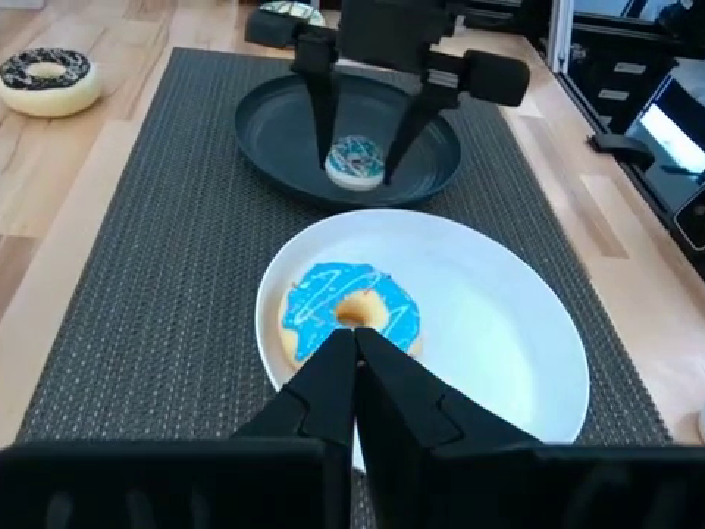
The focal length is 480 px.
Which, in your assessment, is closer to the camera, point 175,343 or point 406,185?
point 175,343

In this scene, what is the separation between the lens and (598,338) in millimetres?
333

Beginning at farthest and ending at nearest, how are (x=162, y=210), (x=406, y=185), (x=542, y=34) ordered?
(x=542, y=34)
(x=406, y=185)
(x=162, y=210)

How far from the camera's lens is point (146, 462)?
3.3 centimetres

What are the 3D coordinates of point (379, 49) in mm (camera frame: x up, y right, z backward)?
(130, 16, -291)

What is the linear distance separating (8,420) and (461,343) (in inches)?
9.96

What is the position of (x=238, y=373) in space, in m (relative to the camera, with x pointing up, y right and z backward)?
(-0.062, -0.064, -0.263)

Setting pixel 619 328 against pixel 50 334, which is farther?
pixel 619 328

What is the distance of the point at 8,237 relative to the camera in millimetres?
296

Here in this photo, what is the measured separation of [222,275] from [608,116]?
745 mm

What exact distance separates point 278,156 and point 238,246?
0.101 m

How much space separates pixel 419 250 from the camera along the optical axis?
0.345m

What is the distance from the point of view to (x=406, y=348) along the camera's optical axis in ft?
0.839

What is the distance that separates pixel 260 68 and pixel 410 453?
1.701ft

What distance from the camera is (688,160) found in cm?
230.6

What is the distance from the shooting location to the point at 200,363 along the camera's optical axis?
0.262m

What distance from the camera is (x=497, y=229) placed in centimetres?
39.3

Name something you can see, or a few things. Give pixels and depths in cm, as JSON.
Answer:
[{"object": "white plate", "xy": [501, 338], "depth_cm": 30.8}, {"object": "larger blue-iced donut", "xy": [353, 309], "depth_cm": 27.4}]
